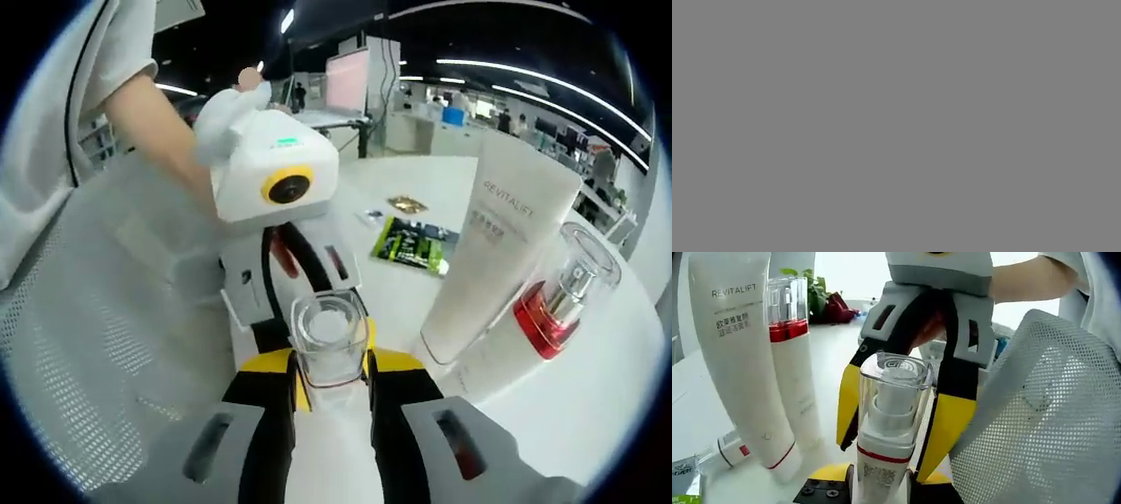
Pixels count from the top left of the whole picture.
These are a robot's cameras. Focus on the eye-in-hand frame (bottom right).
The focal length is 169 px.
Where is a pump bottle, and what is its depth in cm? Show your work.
Location: (885, 432)
Endpoints: (858, 428), (917, 431)
Size in the image = √((917 − 858)² + (431 − 428)²) = 59 px
Actual size ≈ 2.6 cm
Depth = focal length × actual size / size in the image = 169 × 2.6 / 59 = 7.4 cm
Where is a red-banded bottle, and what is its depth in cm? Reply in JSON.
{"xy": [792, 360], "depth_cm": 11.7}
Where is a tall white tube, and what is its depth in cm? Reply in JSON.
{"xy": [743, 352], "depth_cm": 7.3}
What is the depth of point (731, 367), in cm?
6.7
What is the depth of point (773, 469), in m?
0.111
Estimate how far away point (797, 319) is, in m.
0.114
